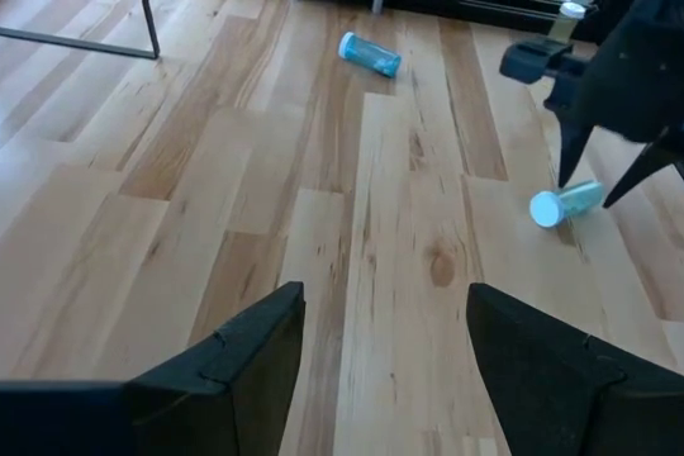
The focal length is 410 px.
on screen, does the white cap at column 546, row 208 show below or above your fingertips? above
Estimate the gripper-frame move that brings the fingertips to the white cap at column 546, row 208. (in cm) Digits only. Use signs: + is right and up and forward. 13.7, -3.6, 20.8
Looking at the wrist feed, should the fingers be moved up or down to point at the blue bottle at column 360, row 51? up
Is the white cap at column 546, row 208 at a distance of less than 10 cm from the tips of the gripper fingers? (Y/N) N
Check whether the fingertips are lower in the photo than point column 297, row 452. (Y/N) N
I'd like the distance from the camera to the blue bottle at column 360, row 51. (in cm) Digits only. 42.7
